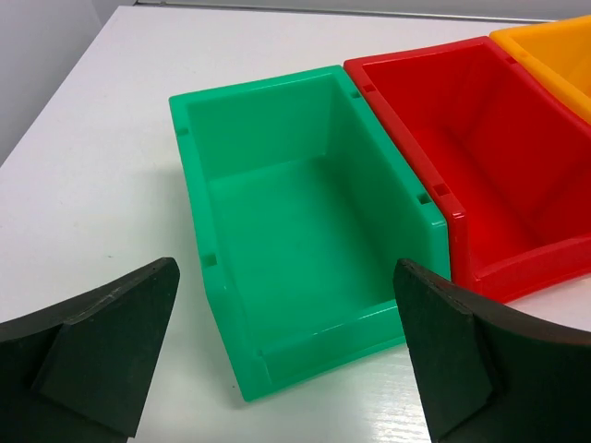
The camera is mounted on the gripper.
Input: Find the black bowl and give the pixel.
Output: This image doesn't seem to have a black bowl in it.
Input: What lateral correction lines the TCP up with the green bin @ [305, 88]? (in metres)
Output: 0.011 m to the right
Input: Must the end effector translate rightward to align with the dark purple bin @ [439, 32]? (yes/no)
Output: The camera can't see the dark purple bin from here.
